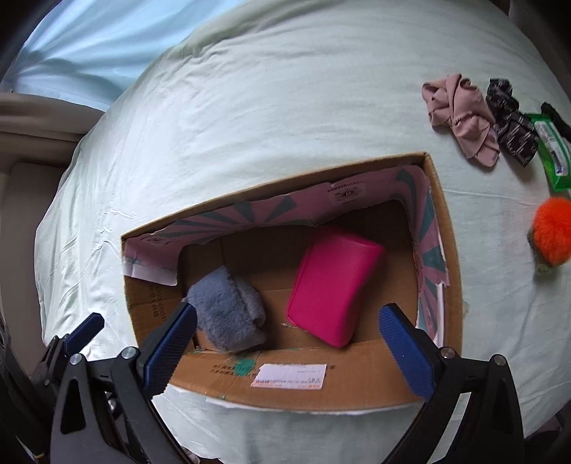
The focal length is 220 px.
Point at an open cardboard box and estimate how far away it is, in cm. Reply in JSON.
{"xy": [443, 285], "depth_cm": 11.1}
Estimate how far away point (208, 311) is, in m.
0.186
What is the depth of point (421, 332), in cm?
7.8
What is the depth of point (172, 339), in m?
0.081
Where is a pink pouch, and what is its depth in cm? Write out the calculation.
Pixel: (331, 285)
Edges: (297, 272), (361, 297)
Span in pixels = sqrt((361 - 297)^2 + (297 - 272)^2) = 69 px
Actual span ≈ 6.0 cm
Distance from the camera = focal length * actual span / span in pixels = 220 * 6.0 / 69 = 19.1 cm
